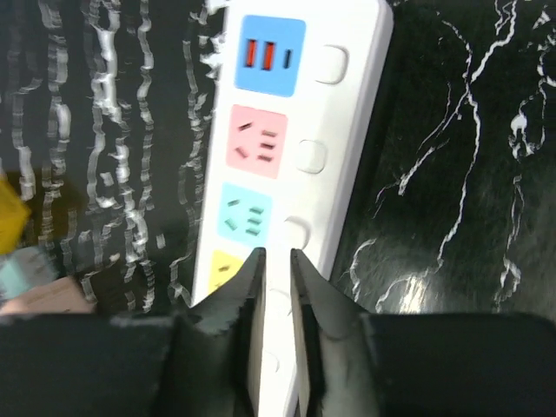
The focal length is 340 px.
- estimated depth of the yellow block @ x=14, y=212 (m): 0.323
- the yellow block @ x=14, y=212 offset from gripper (L/R) (m; count right as positive): -0.255
